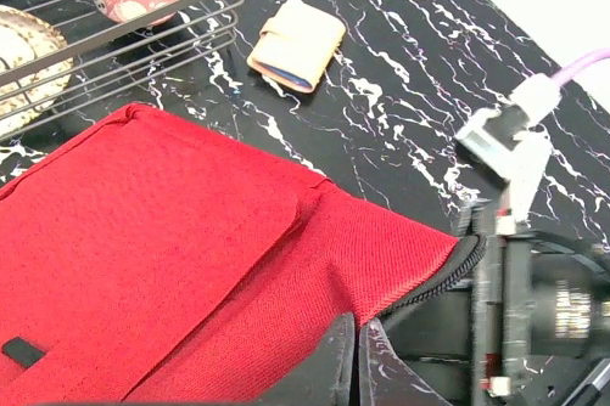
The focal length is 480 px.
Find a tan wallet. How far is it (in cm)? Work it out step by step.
Location: (296, 45)
Edge pixels: (264, 27), (327, 61)
Size in the image = √((327 − 264)² + (61 − 27)²) = 72 px
Real size ≈ 7.7 cm
Distance = focal length × real size / size in the image = 480 × 7.7 / 72 = 51.3 cm
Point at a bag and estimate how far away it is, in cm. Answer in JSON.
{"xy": [167, 261], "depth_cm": 35.7}
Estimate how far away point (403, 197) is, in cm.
49.5
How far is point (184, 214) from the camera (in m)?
0.375
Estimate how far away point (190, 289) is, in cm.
34.6
